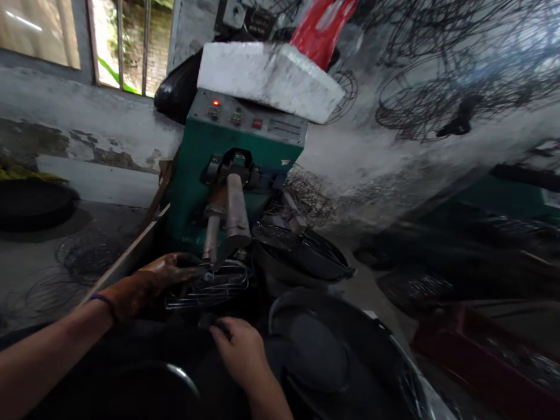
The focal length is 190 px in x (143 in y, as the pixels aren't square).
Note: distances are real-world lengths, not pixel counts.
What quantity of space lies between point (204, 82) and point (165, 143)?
2.222 feet

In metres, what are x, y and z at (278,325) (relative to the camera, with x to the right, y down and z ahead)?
(-0.010, 0.540, 0.676)

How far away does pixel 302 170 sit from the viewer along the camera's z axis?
1.47 meters

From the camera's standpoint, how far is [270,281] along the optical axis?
0.78 m

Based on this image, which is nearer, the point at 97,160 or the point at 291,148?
the point at 291,148

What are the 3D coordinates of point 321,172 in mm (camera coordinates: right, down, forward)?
(288, -380, 1569)

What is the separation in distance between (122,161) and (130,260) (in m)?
0.97

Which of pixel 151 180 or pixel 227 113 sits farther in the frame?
pixel 151 180

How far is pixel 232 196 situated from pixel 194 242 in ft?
1.92

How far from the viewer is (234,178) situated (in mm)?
479

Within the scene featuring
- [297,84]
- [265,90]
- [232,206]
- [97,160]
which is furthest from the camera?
[97,160]

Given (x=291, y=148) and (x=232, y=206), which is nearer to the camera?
(x=232, y=206)

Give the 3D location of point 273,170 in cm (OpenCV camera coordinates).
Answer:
(-2.4, -16.6, 60.8)

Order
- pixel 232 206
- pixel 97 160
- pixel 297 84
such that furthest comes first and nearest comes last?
1. pixel 97 160
2. pixel 297 84
3. pixel 232 206

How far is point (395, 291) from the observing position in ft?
5.80

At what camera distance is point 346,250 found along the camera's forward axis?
2190mm

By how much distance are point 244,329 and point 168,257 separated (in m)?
0.20

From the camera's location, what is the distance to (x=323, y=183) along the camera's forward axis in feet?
5.39

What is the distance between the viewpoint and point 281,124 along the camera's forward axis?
574mm

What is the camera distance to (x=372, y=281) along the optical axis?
1900 mm

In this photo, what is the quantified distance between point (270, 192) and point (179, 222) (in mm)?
406

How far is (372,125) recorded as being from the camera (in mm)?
1434

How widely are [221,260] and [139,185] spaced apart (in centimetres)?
122.6
